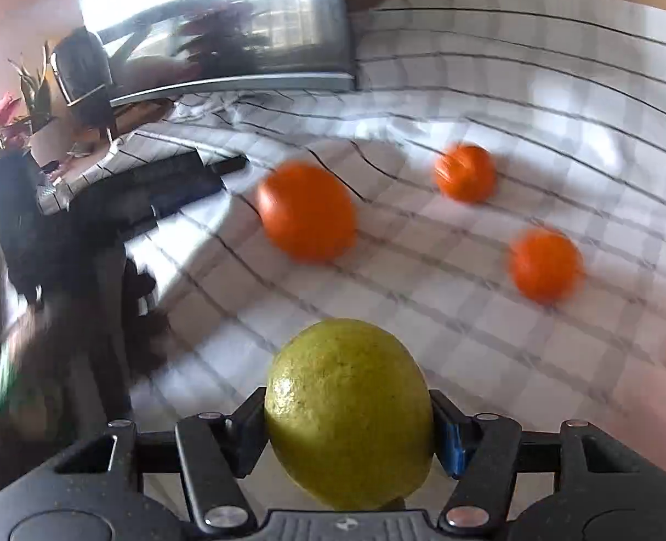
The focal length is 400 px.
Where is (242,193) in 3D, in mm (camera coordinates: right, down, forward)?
(-78, -66, 342)

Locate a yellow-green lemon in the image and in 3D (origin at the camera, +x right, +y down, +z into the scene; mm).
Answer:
(349,414), at (4, 36, 100)

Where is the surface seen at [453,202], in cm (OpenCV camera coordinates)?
(9.9, -5.7, 32.8)

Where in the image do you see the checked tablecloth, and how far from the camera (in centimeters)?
(588,112), 26.0 centimeters

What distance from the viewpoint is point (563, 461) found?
65mm

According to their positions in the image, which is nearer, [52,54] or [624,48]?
[624,48]

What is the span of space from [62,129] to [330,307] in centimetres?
100.3

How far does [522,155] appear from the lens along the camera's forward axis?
0.985 feet

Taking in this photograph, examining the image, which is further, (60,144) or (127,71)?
(60,144)

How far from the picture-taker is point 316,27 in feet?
1.03

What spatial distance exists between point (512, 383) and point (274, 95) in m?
0.50

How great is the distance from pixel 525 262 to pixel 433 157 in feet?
0.53

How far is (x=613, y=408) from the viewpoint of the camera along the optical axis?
170 millimetres

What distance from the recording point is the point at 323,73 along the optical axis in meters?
0.34

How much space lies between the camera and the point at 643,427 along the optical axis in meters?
0.15

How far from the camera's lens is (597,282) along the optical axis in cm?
23.1

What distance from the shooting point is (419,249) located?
29.8 centimetres

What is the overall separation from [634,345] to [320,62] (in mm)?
329

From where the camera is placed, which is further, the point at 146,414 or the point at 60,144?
the point at 60,144
